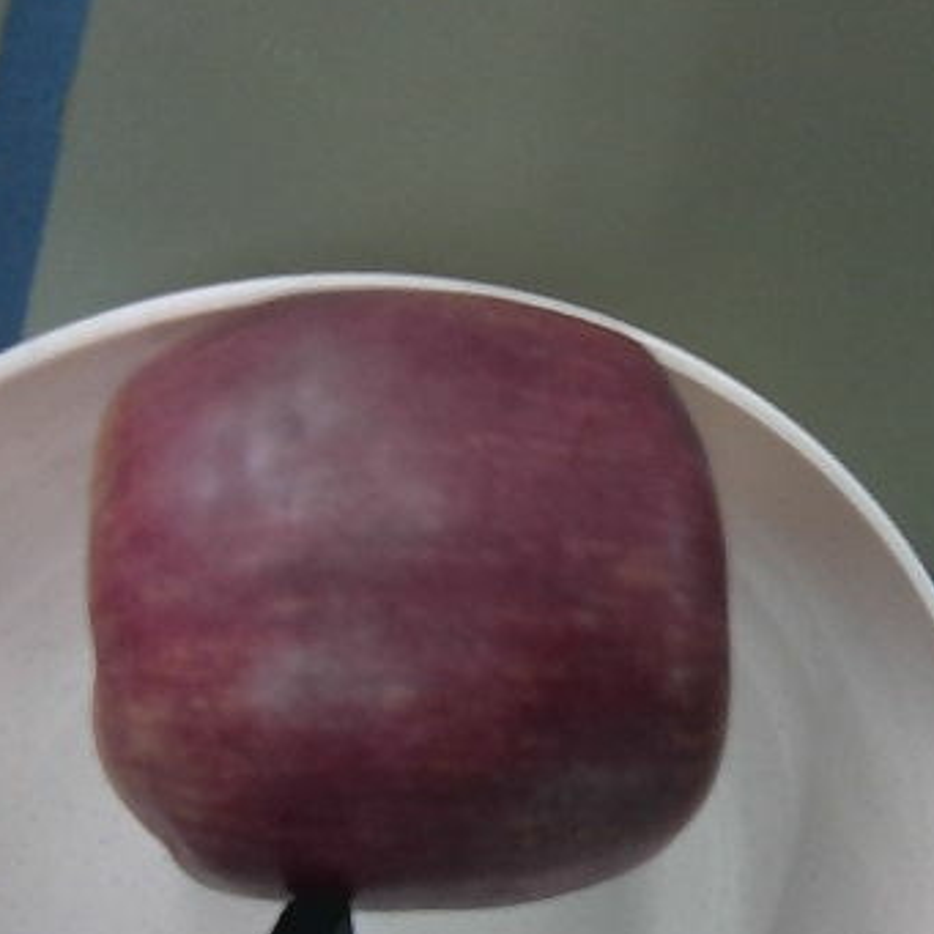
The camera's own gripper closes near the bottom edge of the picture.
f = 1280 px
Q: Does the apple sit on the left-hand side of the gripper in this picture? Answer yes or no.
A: yes
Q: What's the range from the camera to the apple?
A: 13.2 centimeters
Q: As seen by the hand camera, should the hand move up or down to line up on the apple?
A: up
